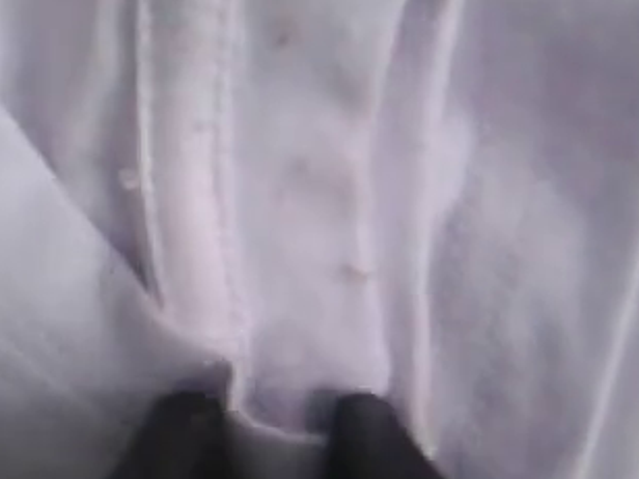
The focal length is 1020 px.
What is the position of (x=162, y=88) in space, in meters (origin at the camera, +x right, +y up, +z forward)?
(-0.016, 0.015, 0.100)

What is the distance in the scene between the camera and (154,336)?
103mm

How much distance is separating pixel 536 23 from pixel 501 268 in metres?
0.027

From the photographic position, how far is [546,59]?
0.112 meters

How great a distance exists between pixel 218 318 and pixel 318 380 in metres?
0.013

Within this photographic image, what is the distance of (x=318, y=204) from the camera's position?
10.6 cm

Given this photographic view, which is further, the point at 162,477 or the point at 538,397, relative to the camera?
the point at 538,397

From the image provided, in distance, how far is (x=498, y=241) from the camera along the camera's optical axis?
11.5 centimetres

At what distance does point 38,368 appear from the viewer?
10.0cm

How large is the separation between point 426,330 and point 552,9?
37mm

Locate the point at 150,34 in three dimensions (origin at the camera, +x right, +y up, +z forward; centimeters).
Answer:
(-1.7, 2.0, 9.9)

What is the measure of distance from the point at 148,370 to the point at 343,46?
38mm

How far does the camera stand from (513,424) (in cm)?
11.7

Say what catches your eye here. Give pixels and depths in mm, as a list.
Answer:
- T-shirt [272,415]: 108 mm

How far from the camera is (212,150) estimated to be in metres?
0.103

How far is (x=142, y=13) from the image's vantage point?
3.87 inches
